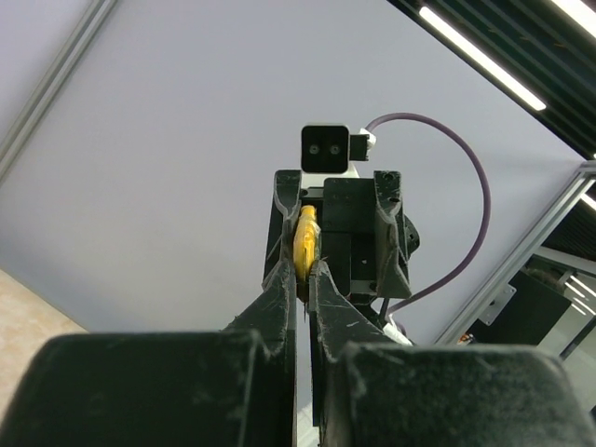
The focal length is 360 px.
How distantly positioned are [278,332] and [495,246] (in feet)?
2.80

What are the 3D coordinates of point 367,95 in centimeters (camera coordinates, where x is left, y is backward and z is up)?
(-13.8, -77.9, 27.6)

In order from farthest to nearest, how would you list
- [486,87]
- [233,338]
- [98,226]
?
[98,226]
[486,87]
[233,338]

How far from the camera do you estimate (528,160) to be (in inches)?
30.76

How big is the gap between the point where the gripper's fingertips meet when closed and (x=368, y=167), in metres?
0.68

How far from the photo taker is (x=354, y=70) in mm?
774

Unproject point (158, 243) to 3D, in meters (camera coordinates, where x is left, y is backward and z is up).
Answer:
(0.325, -0.819, -0.044)

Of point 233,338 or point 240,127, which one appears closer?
point 233,338

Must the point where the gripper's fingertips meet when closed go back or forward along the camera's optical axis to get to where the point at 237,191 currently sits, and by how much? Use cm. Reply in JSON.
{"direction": "forward", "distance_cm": 65.7}

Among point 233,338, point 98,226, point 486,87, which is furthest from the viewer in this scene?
point 98,226

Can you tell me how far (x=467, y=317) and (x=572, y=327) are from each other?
15.699 feet

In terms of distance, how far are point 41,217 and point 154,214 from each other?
26.1 centimetres

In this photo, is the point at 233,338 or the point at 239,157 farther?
the point at 239,157

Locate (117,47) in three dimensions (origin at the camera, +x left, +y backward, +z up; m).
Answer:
(0.398, -0.775, 0.379)

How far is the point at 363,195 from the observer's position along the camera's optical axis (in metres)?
0.28

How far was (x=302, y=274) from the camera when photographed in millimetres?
131

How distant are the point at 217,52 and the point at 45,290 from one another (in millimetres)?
667

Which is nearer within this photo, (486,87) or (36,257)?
(486,87)

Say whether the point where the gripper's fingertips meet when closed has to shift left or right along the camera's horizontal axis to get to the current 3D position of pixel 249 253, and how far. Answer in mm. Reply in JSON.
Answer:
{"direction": "left", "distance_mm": 122}

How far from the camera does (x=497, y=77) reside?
255.9cm

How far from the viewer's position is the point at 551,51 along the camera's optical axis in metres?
2.27

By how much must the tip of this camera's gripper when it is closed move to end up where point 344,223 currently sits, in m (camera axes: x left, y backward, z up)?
(-0.030, -0.123, 0.019)

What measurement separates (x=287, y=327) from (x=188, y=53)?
83.0 cm

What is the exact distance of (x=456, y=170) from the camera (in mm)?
790

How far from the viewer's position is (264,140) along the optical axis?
2.606 ft

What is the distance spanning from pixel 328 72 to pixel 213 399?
0.82m

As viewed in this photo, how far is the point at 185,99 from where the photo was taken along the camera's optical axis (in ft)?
2.58
